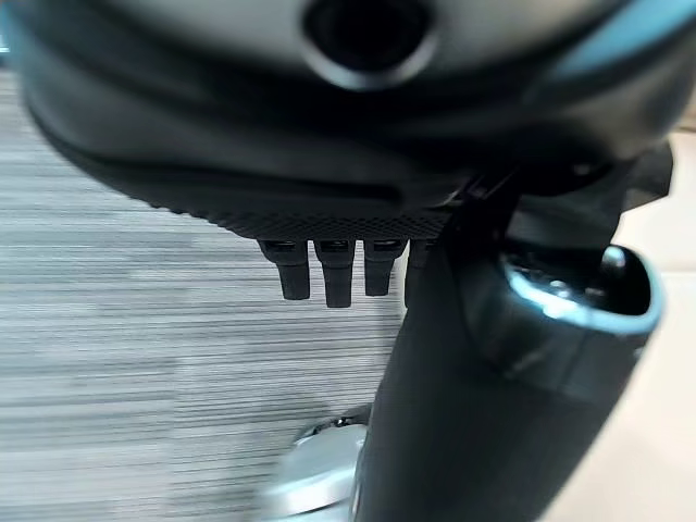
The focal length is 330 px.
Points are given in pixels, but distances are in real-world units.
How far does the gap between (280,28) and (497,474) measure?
8.2 cm

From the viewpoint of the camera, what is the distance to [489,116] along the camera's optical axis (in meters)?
0.045

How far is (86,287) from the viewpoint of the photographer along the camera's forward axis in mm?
649

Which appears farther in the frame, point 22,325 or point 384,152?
point 22,325

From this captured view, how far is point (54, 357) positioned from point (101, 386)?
0.352 ft

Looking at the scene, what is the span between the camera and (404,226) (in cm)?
8.0

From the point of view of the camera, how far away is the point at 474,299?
5.4 cm

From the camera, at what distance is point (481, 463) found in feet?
0.212

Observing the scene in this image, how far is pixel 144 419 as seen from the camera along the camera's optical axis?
0.605 metres

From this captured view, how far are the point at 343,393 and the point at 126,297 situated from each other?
0.465m

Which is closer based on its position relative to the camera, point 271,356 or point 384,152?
point 384,152

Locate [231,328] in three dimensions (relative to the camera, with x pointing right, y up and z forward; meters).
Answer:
(-0.262, -0.108, 0.652)

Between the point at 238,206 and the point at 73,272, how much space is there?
80.7cm

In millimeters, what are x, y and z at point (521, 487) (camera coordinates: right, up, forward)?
(31, -42, 65)

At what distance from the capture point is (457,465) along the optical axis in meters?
0.068

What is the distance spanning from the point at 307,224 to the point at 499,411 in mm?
55

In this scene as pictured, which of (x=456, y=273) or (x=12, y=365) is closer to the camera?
(x=456, y=273)

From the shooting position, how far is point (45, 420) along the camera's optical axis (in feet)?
1.936

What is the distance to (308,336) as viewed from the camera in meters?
0.637

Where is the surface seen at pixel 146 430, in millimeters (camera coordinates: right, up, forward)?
(-395, -283, 601)
